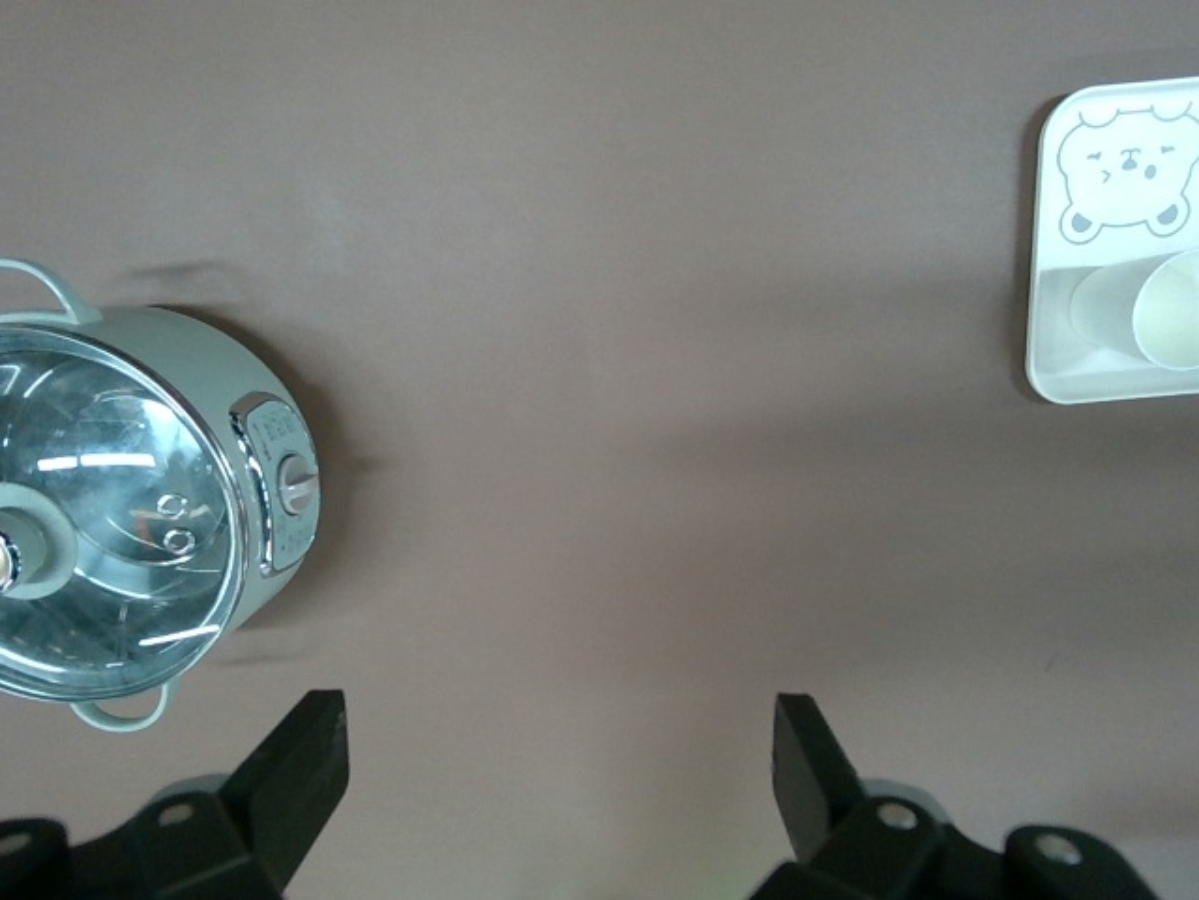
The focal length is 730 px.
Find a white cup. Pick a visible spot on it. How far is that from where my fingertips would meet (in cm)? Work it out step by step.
Where the fingertips would meet: pixel (559, 732), depth ≈ 16.4 cm
White cup: pixel (1134, 308), depth ≈ 45.5 cm
Forward = object depth − fingertip depth = 45.5 − 16.4 = 29.1 cm
Right of the fingertips ≈ 34.5 cm
Down from the fingertips ≈ -15.7 cm
Total distance = √(forward² + right² + down²) = √(29.1² + 34.5² + (-15.7)²) = 47.8 cm
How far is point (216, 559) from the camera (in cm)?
51.2
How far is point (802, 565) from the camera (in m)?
0.592
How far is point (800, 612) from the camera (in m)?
0.602
